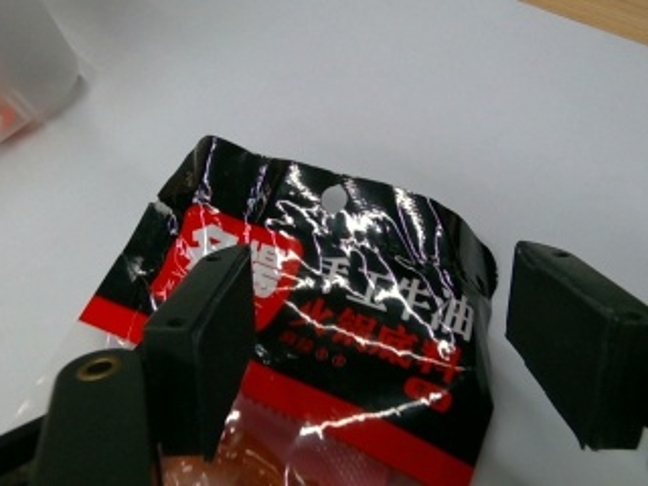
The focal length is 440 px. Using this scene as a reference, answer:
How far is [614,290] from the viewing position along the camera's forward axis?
7.1 cm

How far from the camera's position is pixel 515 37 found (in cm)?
17.5

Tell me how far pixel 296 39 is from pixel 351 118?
5.9 cm

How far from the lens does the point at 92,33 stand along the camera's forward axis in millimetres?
238

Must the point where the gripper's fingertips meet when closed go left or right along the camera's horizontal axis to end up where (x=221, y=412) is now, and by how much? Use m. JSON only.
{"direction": "left", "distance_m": 0.031}

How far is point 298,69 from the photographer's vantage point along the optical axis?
19.1 centimetres

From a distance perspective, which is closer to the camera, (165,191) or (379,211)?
(379,211)

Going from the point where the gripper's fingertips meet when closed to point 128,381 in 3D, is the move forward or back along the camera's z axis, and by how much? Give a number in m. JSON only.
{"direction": "back", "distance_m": 0.053}

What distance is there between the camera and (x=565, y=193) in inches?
5.33

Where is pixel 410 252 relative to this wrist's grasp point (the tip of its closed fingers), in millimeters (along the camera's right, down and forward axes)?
(8, -4, 4)

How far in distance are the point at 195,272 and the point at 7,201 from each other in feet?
0.49

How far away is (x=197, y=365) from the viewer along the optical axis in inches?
2.47

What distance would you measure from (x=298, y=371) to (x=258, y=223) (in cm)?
4.6

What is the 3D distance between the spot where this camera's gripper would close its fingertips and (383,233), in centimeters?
1.2

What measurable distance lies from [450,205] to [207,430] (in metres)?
0.10

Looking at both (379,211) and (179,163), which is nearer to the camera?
(379,211)

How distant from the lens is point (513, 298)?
100 millimetres

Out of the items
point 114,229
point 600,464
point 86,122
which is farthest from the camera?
point 86,122

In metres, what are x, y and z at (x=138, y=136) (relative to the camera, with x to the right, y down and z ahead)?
(-0.078, -0.045, 0.189)

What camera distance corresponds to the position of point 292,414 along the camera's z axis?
10.1 cm

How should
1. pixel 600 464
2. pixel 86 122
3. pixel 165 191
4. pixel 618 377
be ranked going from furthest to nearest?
pixel 86 122
pixel 165 191
pixel 600 464
pixel 618 377

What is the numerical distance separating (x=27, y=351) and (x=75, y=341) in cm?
1.8

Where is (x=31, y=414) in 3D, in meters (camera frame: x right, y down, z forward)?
(-0.085, 0.050, 0.131)

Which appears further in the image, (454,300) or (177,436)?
(454,300)

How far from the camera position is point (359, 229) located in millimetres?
122

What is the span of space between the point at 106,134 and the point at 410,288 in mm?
153

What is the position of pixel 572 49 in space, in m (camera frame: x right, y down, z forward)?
(0.097, -0.075, 0.165)
